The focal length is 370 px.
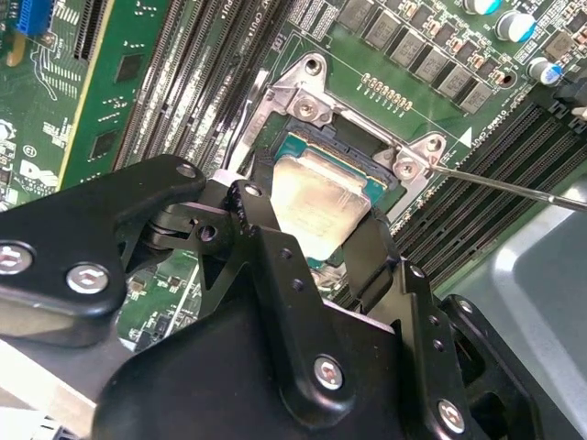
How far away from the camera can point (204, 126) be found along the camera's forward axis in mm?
139

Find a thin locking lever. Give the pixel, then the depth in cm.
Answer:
(514, 188), 10.7 cm

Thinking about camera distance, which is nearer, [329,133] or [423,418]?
[423,418]

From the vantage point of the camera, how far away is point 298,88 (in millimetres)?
128

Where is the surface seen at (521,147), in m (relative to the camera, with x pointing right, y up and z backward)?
(0.089, 0.027, -0.139)

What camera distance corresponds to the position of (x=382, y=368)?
79mm

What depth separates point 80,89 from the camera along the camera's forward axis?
0.134 metres

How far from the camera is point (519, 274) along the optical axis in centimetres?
16.1

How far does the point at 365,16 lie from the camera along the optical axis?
0.379ft

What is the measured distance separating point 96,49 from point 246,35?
0.048 meters

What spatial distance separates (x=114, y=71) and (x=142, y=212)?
5.1cm

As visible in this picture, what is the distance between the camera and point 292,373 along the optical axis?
6.0cm

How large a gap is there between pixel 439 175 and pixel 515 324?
0.229 ft

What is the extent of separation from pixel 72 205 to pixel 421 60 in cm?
11.0

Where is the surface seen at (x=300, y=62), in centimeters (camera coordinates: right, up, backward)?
(0.3, 5.4, -12.6)

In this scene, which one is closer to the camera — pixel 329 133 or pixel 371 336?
pixel 371 336

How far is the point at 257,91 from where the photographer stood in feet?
0.432

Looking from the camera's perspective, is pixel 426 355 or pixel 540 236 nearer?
pixel 426 355

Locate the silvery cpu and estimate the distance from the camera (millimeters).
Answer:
(321, 202), 144 millimeters
